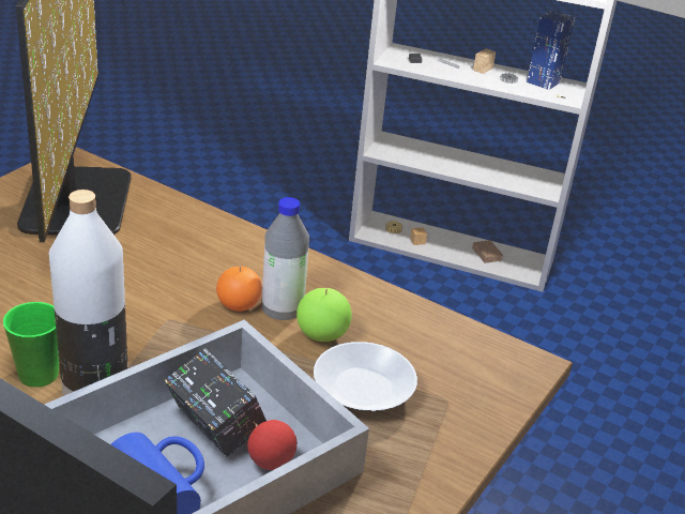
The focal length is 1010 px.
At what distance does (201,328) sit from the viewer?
1.483 m

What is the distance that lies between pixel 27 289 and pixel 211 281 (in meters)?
0.282

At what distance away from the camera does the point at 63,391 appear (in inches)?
51.50

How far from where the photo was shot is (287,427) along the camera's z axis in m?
1.242

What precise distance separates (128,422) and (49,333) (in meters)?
0.155

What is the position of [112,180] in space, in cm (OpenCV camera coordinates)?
(-41.2, -13.7, 179.6)

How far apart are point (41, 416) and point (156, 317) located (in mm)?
904

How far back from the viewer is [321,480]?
1.216 m

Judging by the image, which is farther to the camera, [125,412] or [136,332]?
[136,332]

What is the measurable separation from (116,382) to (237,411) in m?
0.161

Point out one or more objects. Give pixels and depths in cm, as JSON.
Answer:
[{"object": "box", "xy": [215, 402], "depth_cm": 124.9}, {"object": "bottle", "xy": [285, 262], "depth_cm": 145.9}, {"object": "plate", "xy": [365, 376], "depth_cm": 142.0}]

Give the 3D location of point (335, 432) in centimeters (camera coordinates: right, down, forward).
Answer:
(-0.9, 22.0, 127.1)

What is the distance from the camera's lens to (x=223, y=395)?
49.36 inches

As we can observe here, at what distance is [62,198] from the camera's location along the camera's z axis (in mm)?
1708

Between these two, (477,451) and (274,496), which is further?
(477,451)

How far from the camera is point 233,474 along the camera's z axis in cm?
124.5

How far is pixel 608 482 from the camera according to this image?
2.484 metres

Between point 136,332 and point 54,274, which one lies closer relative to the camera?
point 54,274
